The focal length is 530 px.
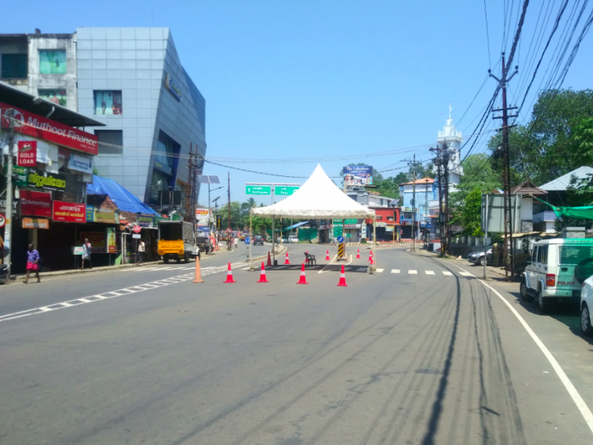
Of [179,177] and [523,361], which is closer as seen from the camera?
[523,361]

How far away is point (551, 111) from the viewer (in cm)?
5681

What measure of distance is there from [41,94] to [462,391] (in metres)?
54.9

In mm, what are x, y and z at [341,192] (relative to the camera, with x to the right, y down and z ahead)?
(2413, -1607, 28547)

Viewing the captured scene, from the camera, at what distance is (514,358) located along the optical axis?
815 centimetres

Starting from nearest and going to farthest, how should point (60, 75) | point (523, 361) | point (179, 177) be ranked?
point (523, 361), point (60, 75), point (179, 177)

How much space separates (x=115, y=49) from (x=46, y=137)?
2699 centimetres

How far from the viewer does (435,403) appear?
5.84m

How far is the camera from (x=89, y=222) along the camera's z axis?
32254mm

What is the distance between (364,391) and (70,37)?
55.3 m

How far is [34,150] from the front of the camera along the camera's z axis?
963 inches

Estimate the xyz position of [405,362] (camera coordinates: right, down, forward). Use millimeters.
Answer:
(1590, 2050, 7730)

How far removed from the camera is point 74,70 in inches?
2063

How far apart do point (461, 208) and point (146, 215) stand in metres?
31.3

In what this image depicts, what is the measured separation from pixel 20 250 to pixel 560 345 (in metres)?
28.6

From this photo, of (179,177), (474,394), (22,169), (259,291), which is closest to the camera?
(474,394)

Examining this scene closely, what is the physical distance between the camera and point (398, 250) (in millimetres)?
68926

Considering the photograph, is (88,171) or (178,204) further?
(178,204)

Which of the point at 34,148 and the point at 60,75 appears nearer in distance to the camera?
the point at 34,148

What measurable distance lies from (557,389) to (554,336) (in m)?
4.02

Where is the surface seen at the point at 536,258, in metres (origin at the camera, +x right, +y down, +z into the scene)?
(6.43, 0.98, 14.08)

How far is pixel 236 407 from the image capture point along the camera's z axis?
568cm

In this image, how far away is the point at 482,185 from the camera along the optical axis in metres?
59.7
